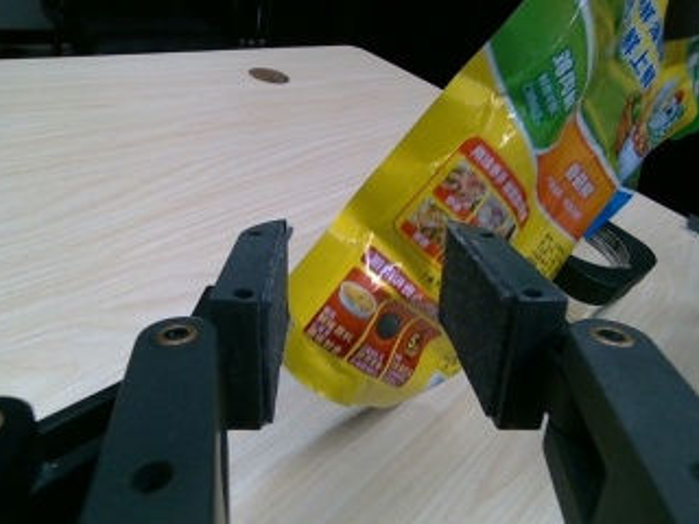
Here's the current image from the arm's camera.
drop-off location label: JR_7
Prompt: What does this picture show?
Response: It shows a gripper's two dark jaws in front of a colourful packet with Chinese writing, above a light wood-grain tabletop with a black ring-shaped item behind.

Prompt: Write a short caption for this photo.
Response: A shiny yellow food packet hangs tilted over a pale wooden table, seen between two black gripper jaws.

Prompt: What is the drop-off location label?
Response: The drop-off location label is JR_7.

Prompt: Find the depth of the bag located at (483, 186). Measure in mm.
Response: roughly 156 millimetres

Prompt: what depth is point (12, 38) at
Measure in mm.
Response: roughly 1724 millimetres

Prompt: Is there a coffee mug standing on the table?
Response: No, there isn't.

